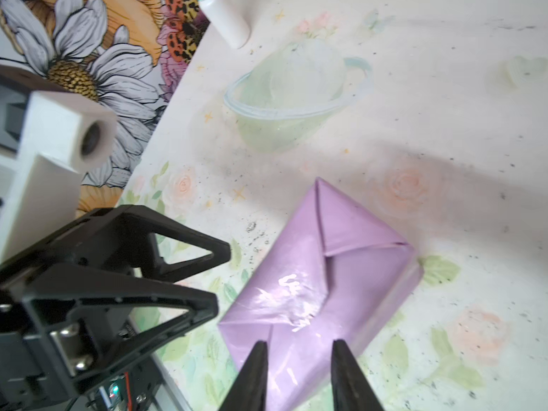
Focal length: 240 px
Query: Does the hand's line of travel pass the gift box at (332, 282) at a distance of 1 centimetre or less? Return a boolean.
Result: false
